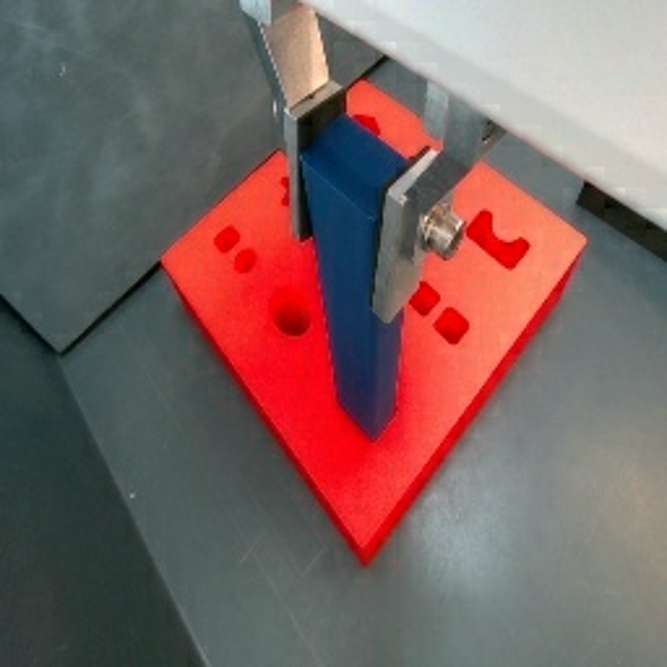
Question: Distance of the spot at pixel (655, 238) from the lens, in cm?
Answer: Its depth is about 32.7 cm.

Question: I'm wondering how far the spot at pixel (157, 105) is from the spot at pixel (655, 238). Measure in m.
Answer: I get 0.431 m.

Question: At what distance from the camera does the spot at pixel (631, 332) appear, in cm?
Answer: Maybe 30.7 cm.

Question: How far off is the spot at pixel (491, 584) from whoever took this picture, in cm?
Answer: Roughly 25.0 cm from the viewpoint.

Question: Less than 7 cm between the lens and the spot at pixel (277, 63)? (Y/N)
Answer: N.

